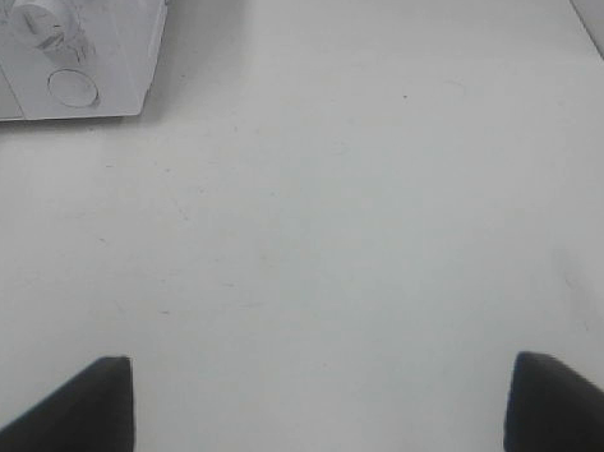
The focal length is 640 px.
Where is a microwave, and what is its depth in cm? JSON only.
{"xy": [32, 36], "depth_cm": 43.7}
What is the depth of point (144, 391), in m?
0.38
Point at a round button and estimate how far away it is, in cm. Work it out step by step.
Location: (72, 87)
Edges: (49, 88), (96, 88)
Size in pixels = 96 - 49 = 47 px
Real size ≈ 3.5 cm
Depth = focal length × real size / size in pixels = 640 × 3.5 / 47 = 47.7 cm
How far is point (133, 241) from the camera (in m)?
0.45
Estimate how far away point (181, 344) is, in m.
0.40
